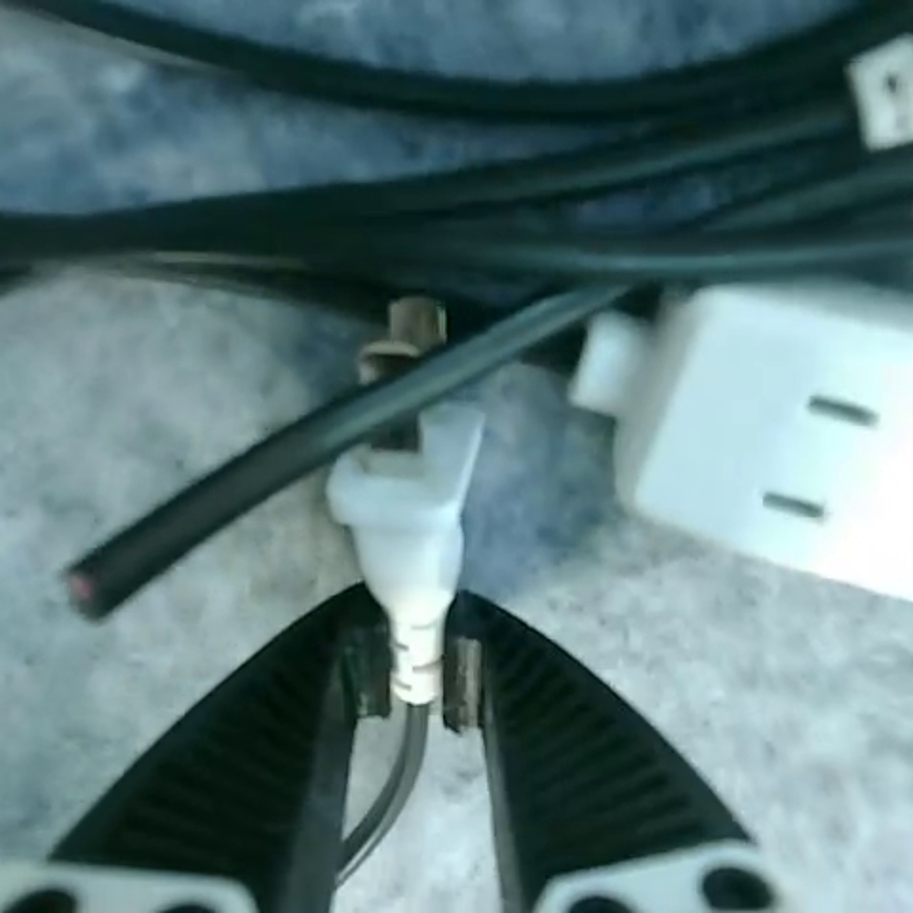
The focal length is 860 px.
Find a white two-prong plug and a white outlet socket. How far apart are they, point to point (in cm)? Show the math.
White two-prong plug: at (404, 503), depth ≈ 10.0 cm
White outlet socket: at (839, 446), depth ≈ 9.4 cm
Difference across the image ≈ 4.8 cm
Depth difference = 10.0 - 9.4 = 0.6 cm
Total distance = √(difference across the image² + depth difference²) = √(4.8² + 0.6²) = 4.8 cm
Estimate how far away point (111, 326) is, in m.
0.11
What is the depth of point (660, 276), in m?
0.09
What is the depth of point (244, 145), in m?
0.10
